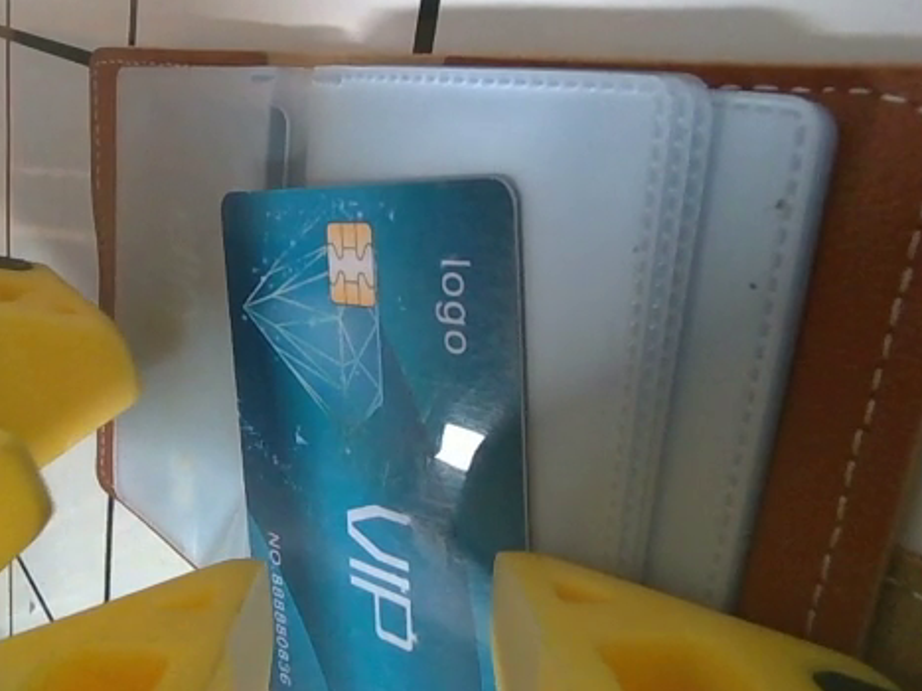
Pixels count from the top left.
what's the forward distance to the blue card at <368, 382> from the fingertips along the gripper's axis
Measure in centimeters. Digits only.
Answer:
2.2
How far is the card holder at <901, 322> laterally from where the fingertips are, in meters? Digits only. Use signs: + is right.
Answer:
+0.042
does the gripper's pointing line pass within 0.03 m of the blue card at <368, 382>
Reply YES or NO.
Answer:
YES
